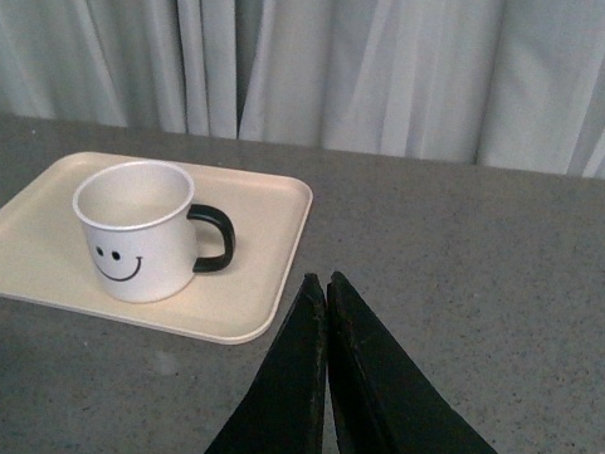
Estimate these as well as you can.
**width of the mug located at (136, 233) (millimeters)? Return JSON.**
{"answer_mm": 96}

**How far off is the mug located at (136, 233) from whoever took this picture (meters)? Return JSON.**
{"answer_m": 0.36}

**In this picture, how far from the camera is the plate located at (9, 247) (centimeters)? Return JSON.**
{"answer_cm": 48}

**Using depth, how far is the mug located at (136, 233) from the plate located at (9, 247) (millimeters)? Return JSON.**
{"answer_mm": 201}

